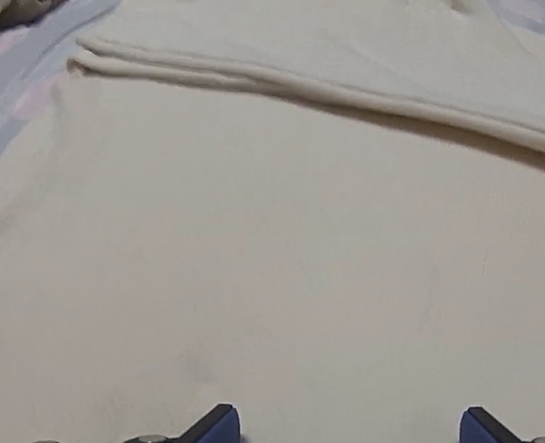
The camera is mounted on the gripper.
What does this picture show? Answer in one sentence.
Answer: A large piece of plain cream fabric, partly folded over at the top, lies on a pale patterned cloth, with two gripper tips at the bottom edge.
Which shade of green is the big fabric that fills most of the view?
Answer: It's cream, not green.
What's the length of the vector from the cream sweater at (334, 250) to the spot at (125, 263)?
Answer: Approximately 9.7 cm.
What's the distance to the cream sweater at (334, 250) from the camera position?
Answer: Estimated at 21.5 cm.
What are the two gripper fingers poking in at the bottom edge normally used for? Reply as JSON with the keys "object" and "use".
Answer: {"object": "gripper fingers", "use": "grasping and holding things"}
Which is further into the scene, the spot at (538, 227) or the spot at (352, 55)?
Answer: Looks like the spot at (352, 55).
